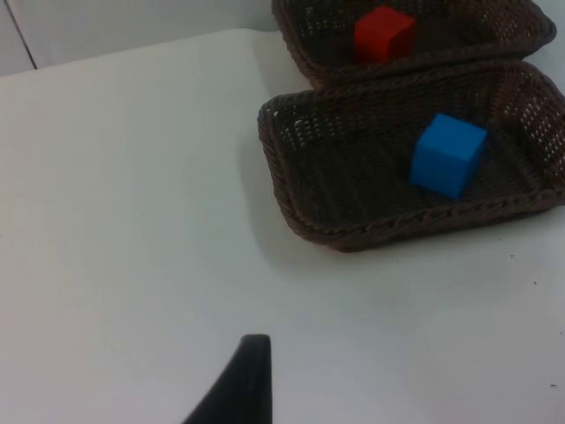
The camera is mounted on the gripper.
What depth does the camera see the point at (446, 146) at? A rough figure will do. 19 inches
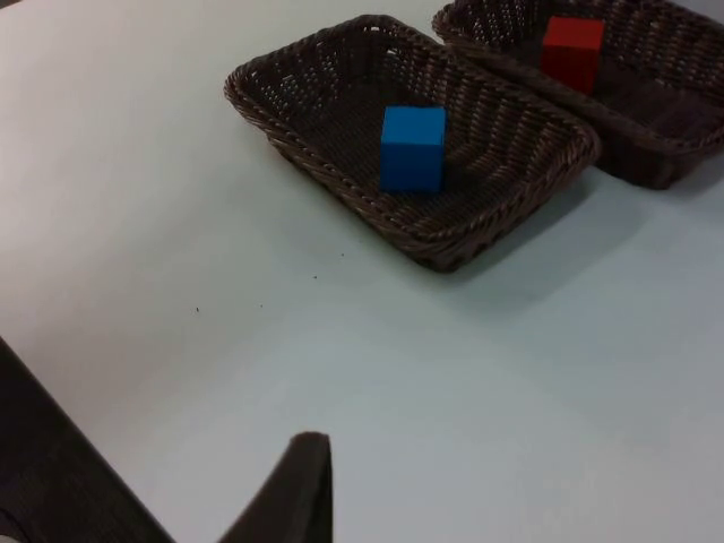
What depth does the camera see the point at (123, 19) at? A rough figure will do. 32 inches
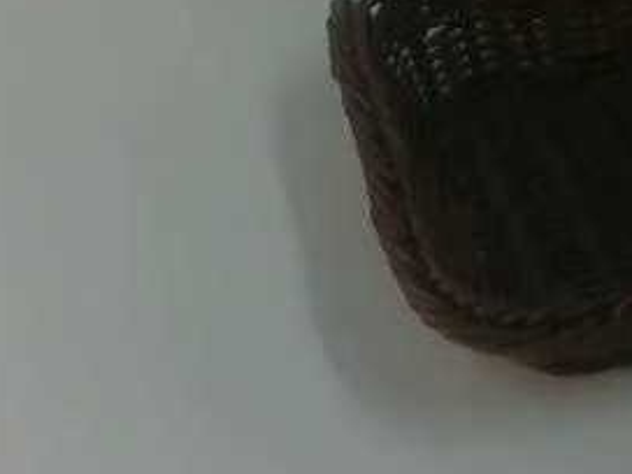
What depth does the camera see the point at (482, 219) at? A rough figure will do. 21 inches
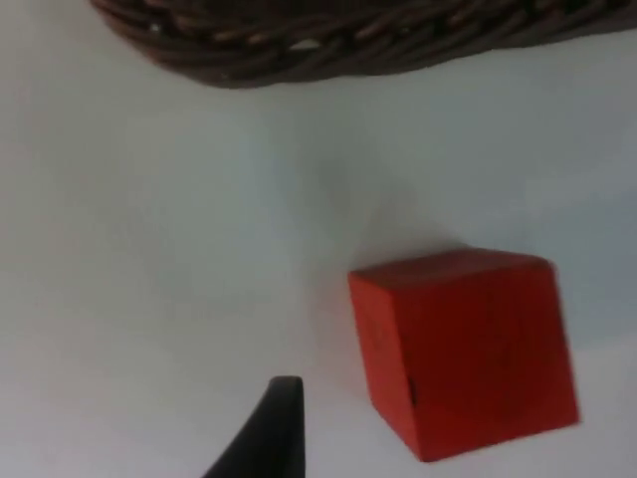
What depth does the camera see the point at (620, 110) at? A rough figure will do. 9 inches
